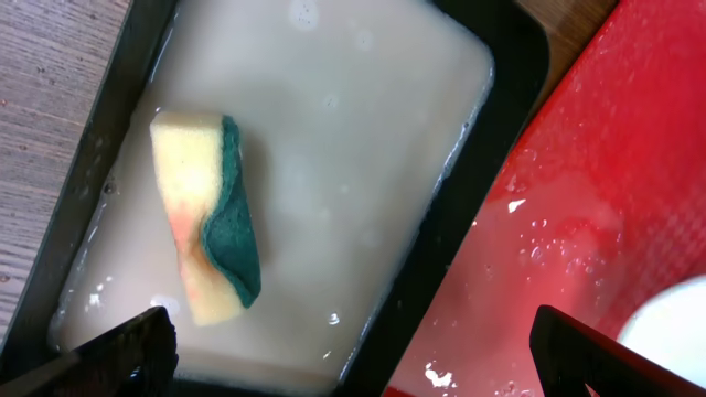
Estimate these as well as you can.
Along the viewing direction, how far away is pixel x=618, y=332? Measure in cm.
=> It's about 34.6 cm away.
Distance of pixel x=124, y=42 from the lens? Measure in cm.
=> It's about 13.8 cm away.
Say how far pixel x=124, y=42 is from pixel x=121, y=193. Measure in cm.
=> That's roughly 7.4 cm.
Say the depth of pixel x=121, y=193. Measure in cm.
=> 17.5 cm, roughly.
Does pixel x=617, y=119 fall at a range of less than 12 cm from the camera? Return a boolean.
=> false
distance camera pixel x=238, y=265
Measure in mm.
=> I'd estimate 170 mm.
